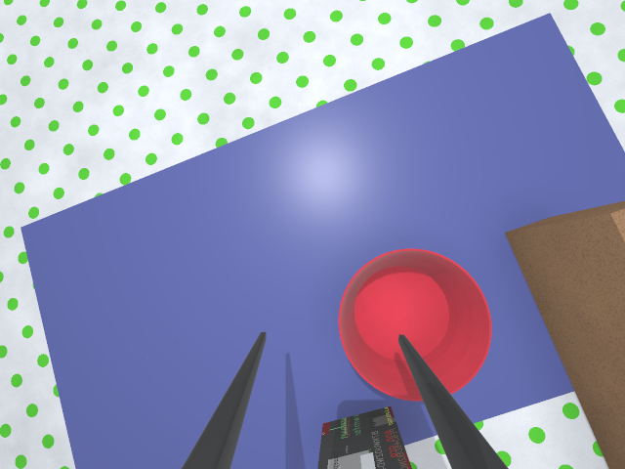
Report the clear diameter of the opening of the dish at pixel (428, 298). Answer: 9.7 centimeters
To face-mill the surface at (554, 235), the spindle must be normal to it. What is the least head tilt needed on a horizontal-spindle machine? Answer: 0°
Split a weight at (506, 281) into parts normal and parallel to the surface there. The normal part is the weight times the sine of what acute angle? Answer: 90°
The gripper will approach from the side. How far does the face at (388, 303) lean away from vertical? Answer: 90°
